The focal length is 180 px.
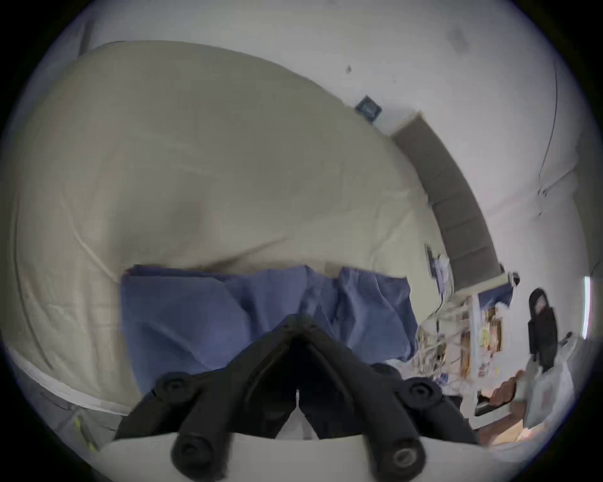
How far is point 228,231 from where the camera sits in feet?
0.659

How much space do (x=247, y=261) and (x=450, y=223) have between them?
1.031 metres

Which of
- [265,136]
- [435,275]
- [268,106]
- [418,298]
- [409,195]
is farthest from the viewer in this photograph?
[409,195]

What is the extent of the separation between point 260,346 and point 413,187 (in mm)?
1074

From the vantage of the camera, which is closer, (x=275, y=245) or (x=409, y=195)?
(x=275, y=245)

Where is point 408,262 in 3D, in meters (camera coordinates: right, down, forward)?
(0.330, 0.064, 0.487)

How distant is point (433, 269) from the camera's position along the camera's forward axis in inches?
24.16

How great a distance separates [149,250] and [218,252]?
77 mm

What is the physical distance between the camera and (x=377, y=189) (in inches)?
20.62

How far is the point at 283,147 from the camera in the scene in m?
0.324

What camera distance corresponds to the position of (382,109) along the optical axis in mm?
891

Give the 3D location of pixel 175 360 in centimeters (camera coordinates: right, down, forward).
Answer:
(-11.8, 11.1, 11.4)

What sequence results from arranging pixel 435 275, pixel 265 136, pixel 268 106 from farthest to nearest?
pixel 435 275
pixel 268 106
pixel 265 136

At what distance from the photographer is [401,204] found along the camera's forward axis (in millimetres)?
612

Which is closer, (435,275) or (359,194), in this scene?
(359,194)

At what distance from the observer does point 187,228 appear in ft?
0.566

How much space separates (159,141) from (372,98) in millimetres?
1180

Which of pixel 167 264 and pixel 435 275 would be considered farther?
pixel 435 275

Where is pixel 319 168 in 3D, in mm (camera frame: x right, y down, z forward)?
(38, -161, 369)

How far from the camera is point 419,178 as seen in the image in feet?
3.028

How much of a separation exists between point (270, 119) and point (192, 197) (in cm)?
28.6

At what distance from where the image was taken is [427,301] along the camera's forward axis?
0.498 meters

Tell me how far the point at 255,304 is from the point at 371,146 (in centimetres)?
82.9
